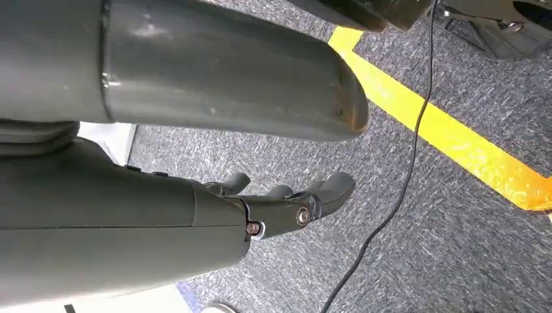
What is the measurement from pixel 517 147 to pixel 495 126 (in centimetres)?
4.1

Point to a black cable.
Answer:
(410, 170)

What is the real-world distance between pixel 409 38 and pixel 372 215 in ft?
1.09

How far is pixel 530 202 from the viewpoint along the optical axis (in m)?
0.42

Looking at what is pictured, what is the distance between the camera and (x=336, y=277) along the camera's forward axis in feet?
2.06

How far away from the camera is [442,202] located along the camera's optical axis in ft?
1.59

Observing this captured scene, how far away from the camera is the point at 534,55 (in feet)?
1.28

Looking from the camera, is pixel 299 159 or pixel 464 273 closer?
pixel 464 273

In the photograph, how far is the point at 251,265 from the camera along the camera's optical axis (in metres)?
0.78

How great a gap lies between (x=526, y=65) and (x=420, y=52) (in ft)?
0.47

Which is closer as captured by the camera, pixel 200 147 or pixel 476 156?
pixel 476 156

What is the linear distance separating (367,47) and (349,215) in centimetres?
33.2

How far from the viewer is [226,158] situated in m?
0.78

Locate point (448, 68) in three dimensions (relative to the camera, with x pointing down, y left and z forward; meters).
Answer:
(-0.145, -0.278, 0.452)

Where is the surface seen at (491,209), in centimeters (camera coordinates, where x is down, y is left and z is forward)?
(8.2, -34.5, 44.7)

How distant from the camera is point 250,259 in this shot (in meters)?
0.77

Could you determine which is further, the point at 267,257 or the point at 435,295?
the point at 267,257

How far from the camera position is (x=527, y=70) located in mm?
398
